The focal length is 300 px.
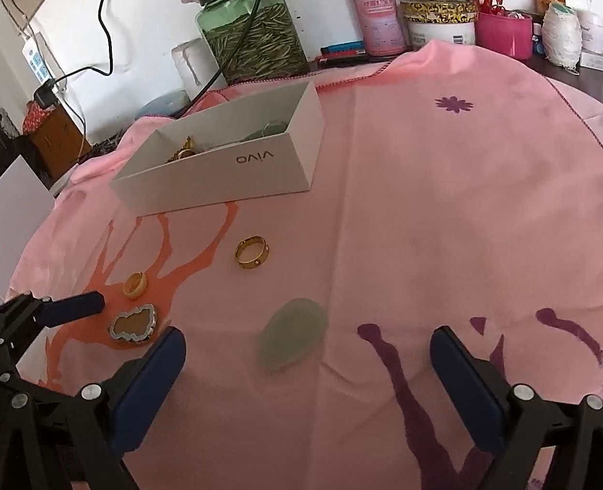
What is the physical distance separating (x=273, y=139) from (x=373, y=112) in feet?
0.394

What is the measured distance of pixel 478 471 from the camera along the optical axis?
0.227 ft

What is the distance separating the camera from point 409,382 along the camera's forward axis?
4.08 inches

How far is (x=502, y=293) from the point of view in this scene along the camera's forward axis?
111 mm

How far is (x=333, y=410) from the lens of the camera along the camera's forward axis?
10.7cm

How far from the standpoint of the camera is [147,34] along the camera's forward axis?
39.6cm

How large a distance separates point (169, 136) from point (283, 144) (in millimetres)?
186

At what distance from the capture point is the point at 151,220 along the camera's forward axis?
247 mm

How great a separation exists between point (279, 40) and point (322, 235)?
27.6cm

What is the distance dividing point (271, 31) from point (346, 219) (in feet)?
0.896

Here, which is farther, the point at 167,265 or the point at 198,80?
the point at 198,80

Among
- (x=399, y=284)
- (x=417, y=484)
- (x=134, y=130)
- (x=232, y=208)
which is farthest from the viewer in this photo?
(x=134, y=130)

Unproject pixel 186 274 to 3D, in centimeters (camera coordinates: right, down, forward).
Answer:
(-7.6, 1.9, 18.6)

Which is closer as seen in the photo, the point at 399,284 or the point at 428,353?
the point at 428,353

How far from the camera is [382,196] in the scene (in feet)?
0.567

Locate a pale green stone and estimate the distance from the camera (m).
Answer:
(293,332), 0.136 m

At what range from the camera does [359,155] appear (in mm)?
205

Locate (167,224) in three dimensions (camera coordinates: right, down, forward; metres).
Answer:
(-0.113, -0.017, 0.232)
